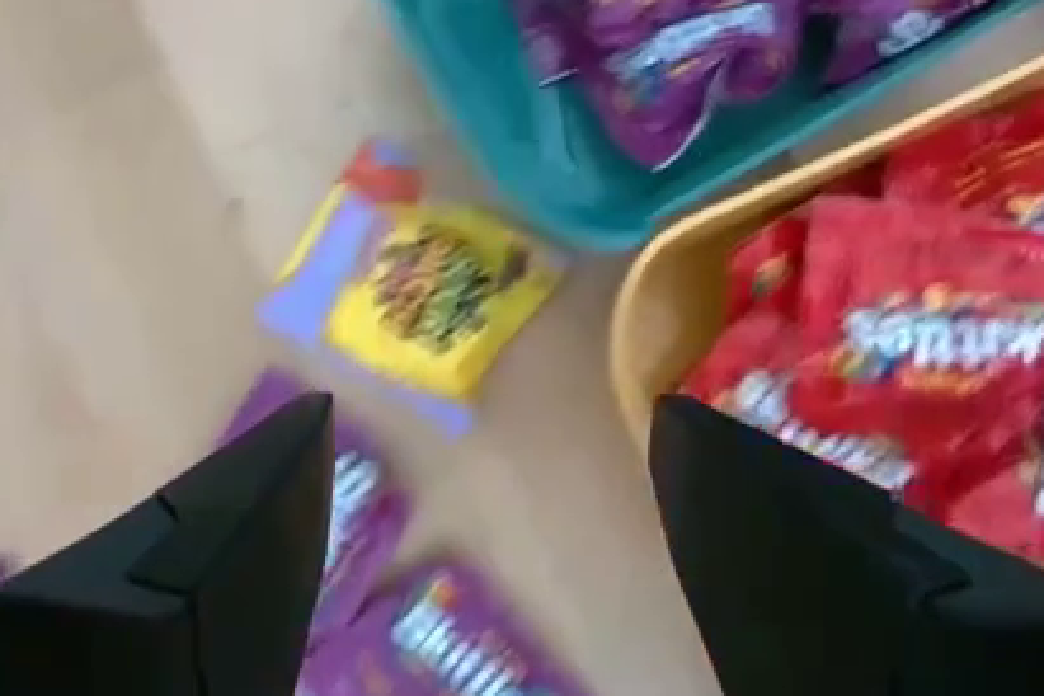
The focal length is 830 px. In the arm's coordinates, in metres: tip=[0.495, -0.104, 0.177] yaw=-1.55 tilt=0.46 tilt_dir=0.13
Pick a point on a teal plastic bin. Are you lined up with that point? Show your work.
Teal plastic bin: pixel (590, 186)
Spot straight below the gripper: (479, 379)
Error right in the picture: about 0.038 m
Error up in the picture: about 0.066 m
Picture right, in the arm's axes = (cos(yaw), sin(yaw)) = (cos(-1.55), sin(-1.55)) = (0.021, -1.000)
Picture up, in the arm's axes = (-sin(yaw), cos(yaw)) = (1.000, 0.021)
Move = error right * picture right + error up * picture up = 0.038 * (0.021, -1.000) + 0.066 * (1.000, 0.021) = (0.067, -0.037) m
New position = tip + move = (0.495, -0.104) + (0.067, -0.037) = (0.562, -0.141) m
Length of the move = sqrt(0.067^2 + (-0.037)^2) = 0.077 m
Lined up (within 0.02 m)? 0.077 >= 0.02, so no
